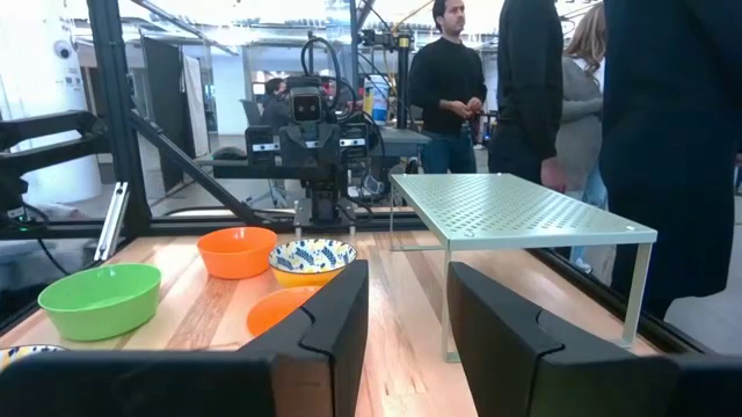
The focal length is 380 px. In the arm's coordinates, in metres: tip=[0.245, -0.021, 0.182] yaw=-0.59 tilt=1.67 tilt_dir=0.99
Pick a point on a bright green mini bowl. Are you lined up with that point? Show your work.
Bright green mini bowl: at (88, 317)
Where the gripper would land if it went straight down: below the image
Gap right in the image ≈ -0.312 m
Gap up in the image ≈ 0.245 m
Image right, in the arm's axes = (cos(yaw), sin(yaw)) = (cos(-0.59), sin(-0.59)) = (0.831, -0.556)
Image up, in the arm's axes = (-sin(yaw), cos(yaw)) = (0.556, 0.831)
Move = gap right * image right + gap up * image up = -0.312 * (0.831, -0.556) + 0.245 * (0.556, 0.831) = (-0.123, 0.377) m
Target = tip + move = (0.245, -0.021) + (-0.123, 0.377) = (0.122, 0.356) m
Length of the move = sqrt((-0.123)^2 + 0.377^2) = 0.397 m
Lined up (within 0.02 m)? 0.397 >= 0.02, so no
